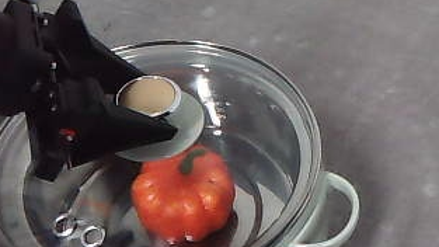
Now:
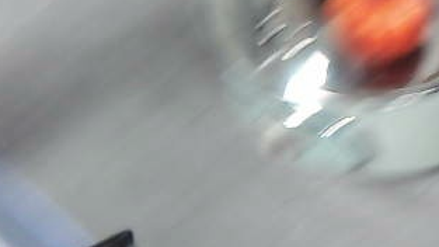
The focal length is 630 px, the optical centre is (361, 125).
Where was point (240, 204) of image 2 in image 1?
out of view
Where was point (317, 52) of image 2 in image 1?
hidden
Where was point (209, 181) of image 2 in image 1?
out of view
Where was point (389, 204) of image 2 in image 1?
out of view
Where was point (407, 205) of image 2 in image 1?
out of view
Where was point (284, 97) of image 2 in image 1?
out of view
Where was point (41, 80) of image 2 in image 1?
out of view
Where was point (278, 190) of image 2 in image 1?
out of view
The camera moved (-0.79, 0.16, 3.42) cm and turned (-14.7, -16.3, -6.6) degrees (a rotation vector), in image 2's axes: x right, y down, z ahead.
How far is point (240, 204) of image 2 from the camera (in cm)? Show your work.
In image 1: out of view, so can't triangulate
Depth ≈ 52.6 cm
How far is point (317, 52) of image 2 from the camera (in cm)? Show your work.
In image 1: hidden, so can't triangulate
Depth ≈ 56.6 cm
